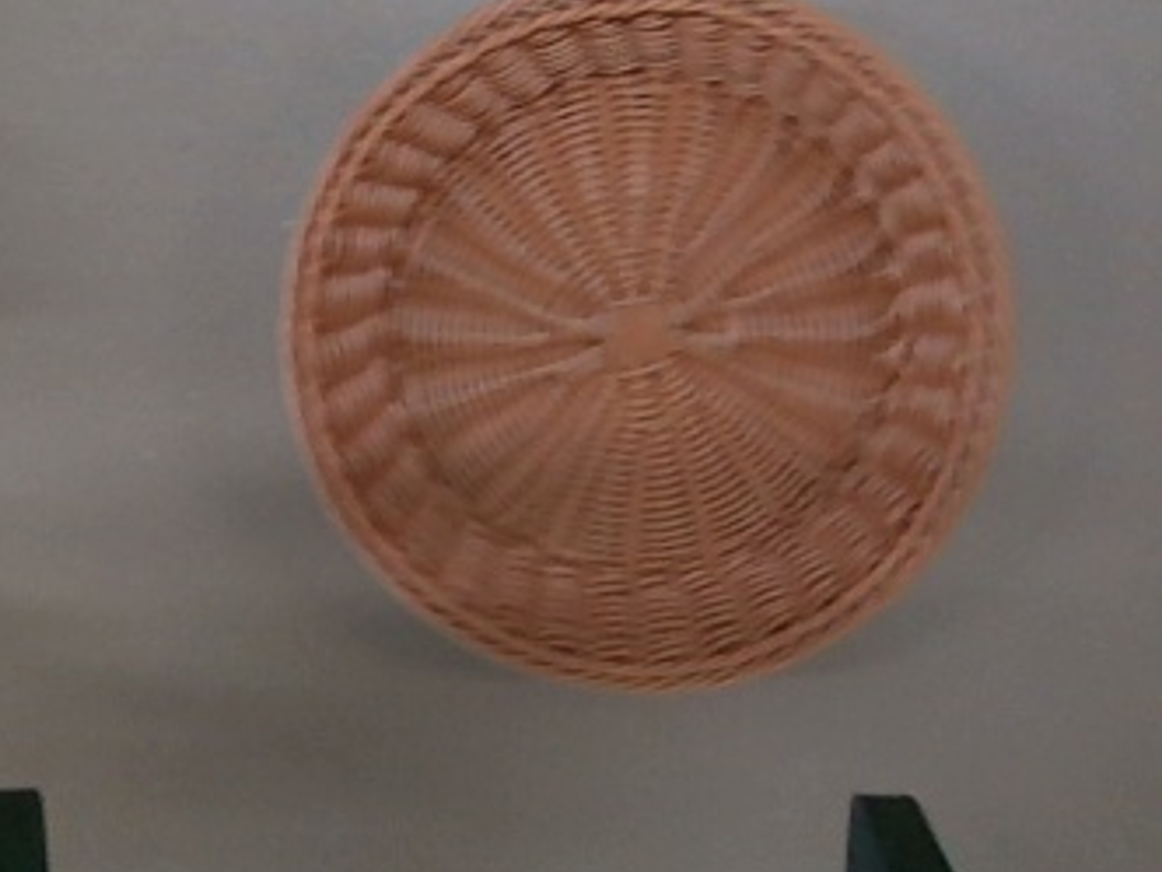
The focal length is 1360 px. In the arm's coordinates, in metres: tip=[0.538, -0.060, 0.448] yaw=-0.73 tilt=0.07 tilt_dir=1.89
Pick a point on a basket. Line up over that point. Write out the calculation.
Basket: at (645, 292)
Spot straight below the gripper: (584, 368)
Offset right in the image ≈ 0.027 m
Offset up in the image ≈ 0.033 m
Image right, in the arm's axes = (cos(yaw), sin(yaw)) = (cos(-0.73), sin(-0.73)) = (0.745, -0.667)
Image up, in the arm's axes = (-sin(yaw), cos(yaw)) = (0.667, 0.745)
Move = offset right × image right + offset up × image up = 0.027 × (0.745, -0.667) + 0.033 × (0.667, 0.745) = (0.042, 0.007) m
New position = tip + move = (0.538, -0.060) + (0.042, 0.007) = (0.580, -0.053) m
Length of the move = √(0.042² + 0.007²) = 0.043 m
Lined up before moving (within 0.02 m)? 0.043 ≥ 0.02, so no
